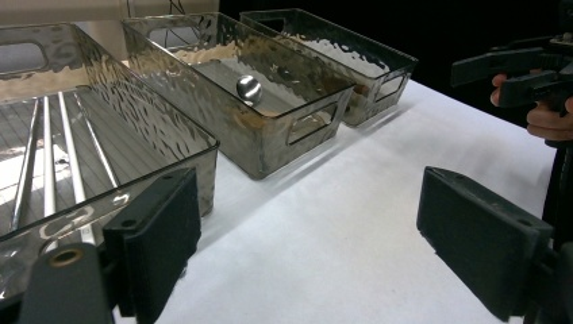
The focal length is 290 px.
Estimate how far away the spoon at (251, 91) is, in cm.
39.3
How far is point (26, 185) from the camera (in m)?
0.24
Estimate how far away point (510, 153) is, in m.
0.45
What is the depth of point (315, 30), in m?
0.56
